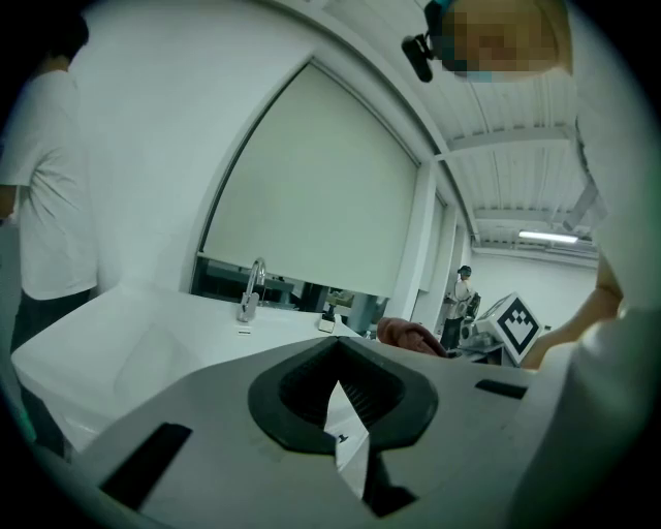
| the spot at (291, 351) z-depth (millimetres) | 83 |
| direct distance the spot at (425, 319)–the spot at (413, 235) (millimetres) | 1310 |
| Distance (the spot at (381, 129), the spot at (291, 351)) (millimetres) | 1686 |
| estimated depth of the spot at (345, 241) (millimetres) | 1029 |
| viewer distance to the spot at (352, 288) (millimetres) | 1121 |
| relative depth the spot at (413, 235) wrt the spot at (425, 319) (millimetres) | -531 |
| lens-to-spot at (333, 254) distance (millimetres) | 988 |
